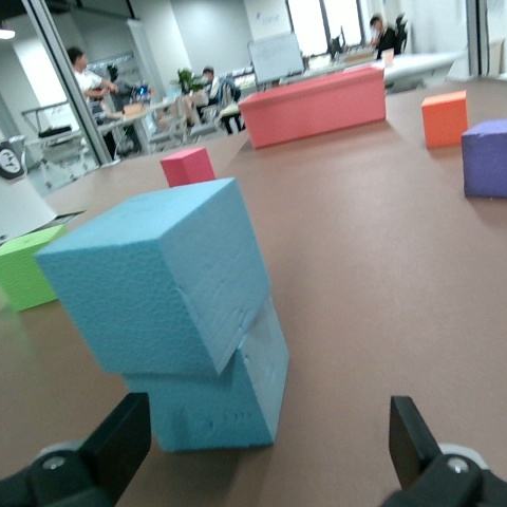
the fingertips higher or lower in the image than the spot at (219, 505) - Higher.
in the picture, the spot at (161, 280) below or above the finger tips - Above.
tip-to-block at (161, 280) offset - 36 millimetres left, 54 millimetres up, 19 millimetres back.
